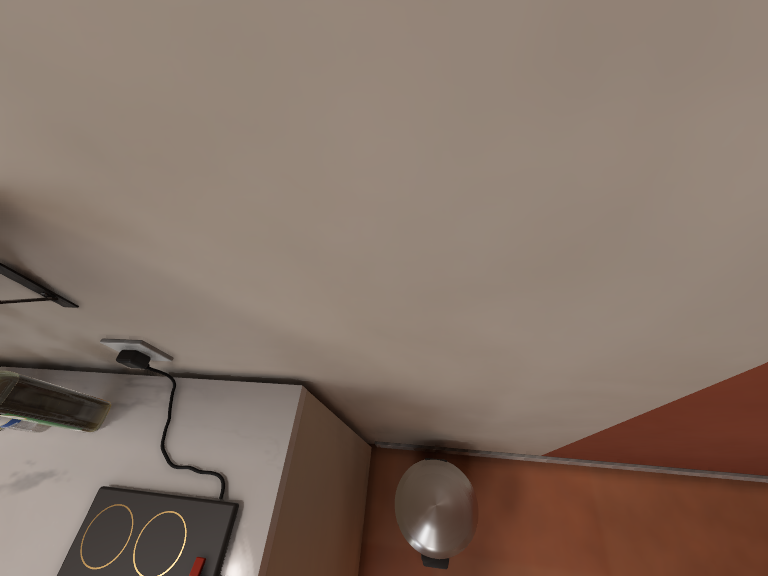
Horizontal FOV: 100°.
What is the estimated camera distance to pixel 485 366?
50.4cm

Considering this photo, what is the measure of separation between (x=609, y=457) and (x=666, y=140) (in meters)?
1.308

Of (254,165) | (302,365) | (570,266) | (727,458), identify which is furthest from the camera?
(727,458)

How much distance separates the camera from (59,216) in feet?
0.960

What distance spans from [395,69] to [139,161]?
0.195 m

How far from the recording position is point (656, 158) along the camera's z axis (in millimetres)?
192

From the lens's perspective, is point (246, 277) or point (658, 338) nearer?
point (246, 277)

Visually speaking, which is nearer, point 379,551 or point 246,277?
point 246,277

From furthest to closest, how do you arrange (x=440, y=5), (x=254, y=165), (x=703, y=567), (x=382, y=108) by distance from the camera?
(x=703, y=567) > (x=254, y=165) > (x=382, y=108) > (x=440, y=5)

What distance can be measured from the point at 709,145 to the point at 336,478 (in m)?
0.988

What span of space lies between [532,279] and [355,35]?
0.243 meters

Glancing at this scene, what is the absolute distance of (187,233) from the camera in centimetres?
29.5

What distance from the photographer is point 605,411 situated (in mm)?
649

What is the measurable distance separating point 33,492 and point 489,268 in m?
0.907

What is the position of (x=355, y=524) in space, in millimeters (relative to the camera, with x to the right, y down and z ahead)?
(-100, 828, 1121)

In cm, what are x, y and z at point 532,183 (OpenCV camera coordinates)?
(10.0, -7.0, 21.5)

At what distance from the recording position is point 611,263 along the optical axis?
274 millimetres

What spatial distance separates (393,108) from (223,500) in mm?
663

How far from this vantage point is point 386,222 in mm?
259

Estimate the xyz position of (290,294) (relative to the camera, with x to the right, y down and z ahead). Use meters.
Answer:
(-0.109, 0.008, 0.372)

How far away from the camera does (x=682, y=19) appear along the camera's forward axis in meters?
0.139

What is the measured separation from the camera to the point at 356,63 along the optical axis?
16.5 centimetres

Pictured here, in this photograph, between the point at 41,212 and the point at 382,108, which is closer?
the point at 382,108
